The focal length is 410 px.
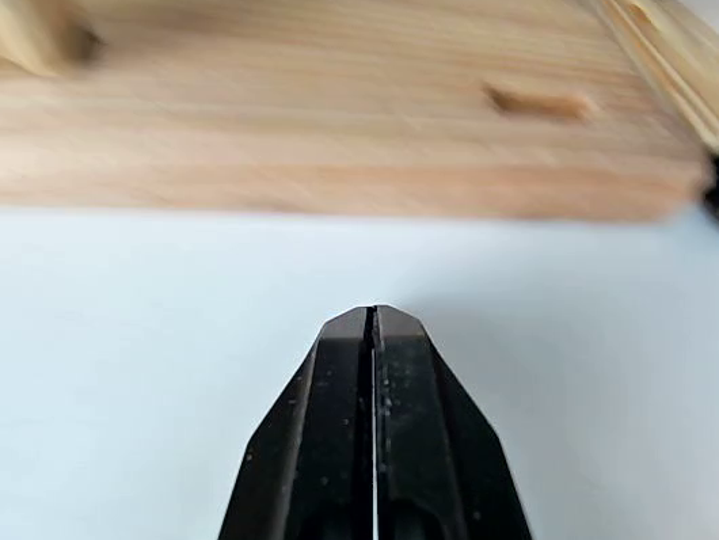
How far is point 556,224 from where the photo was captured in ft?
0.492

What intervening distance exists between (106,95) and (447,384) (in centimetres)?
10.6

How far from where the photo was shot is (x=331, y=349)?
7.2 centimetres

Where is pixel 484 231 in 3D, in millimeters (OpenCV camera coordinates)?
(42, -13, 139)

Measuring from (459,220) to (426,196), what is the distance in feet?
0.057

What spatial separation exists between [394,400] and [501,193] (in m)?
0.092

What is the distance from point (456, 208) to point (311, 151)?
0.053 meters

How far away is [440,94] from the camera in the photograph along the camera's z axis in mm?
125

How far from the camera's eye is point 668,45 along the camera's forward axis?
191 mm

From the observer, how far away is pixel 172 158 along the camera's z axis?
107mm

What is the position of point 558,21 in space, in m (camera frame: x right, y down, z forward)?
(0.081, -0.101, 0.173)

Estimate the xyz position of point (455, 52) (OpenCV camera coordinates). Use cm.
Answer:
(3.1, -7.1, 13.9)

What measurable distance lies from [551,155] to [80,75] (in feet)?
0.429

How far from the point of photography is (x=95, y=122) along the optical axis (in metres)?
0.102

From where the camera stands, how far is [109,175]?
0.109 m

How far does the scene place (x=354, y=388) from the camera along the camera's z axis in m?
0.064

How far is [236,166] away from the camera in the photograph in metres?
0.111

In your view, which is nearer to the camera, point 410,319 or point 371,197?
point 410,319

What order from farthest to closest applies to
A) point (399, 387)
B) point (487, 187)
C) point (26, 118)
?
point (487, 187), point (26, 118), point (399, 387)

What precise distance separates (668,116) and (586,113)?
0.162 ft

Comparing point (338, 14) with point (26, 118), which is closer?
point (26, 118)

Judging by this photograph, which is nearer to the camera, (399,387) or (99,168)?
(399,387)

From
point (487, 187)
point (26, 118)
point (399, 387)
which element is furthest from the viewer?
point (487, 187)
